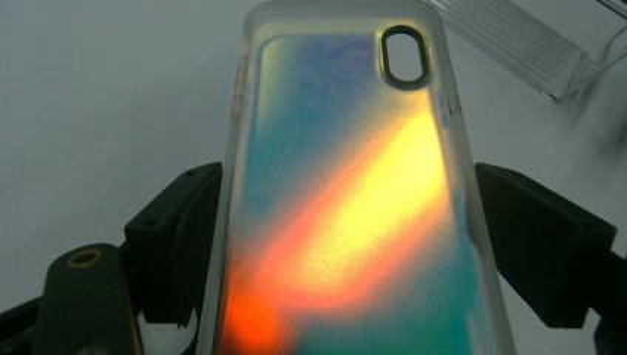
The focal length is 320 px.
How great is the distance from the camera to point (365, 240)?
83mm

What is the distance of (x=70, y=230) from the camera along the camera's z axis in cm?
15.4

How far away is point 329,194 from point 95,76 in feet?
0.603

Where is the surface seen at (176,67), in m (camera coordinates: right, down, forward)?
(-0.089, -0.071, 0.207)

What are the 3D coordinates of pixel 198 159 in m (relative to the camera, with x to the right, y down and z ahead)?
(-0.065, -0.011, 0.183)

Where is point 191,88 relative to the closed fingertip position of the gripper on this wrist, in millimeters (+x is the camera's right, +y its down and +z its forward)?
(-87, -59, 91)

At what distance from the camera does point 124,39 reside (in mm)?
208

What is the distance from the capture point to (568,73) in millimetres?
285

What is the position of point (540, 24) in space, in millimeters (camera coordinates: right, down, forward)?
(221, -150, 310)

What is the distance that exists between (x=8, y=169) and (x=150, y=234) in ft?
0.507

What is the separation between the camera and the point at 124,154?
175 millimetres

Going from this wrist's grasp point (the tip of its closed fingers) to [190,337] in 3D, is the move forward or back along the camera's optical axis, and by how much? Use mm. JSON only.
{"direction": "forward", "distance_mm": 28}

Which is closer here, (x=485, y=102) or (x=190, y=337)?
(x=190, y=337)

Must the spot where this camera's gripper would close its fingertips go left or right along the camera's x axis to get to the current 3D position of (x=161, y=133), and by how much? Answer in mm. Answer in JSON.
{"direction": "left", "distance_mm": 98}

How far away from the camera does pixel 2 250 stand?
0.144 meters

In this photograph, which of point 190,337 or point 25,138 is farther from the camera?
point 25,138

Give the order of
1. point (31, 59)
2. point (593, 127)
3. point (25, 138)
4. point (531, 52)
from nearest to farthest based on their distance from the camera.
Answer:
point (25, 138) → point (31, 59) → point (593, 127) → point (531, 52)

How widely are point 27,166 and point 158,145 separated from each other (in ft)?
0.205

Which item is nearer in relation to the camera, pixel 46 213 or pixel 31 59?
pixel 46 213

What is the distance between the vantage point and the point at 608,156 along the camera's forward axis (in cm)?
25.4

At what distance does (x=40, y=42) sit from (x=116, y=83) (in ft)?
0.175

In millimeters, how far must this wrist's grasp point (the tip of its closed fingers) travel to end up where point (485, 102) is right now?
197

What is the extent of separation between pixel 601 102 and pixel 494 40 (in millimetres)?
107

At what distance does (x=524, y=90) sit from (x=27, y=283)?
34.8 centimetres

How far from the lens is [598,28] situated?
32.7 centimetres

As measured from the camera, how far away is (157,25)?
0.218m

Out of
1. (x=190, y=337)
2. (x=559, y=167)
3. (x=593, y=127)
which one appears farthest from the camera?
(x=593, y=127)
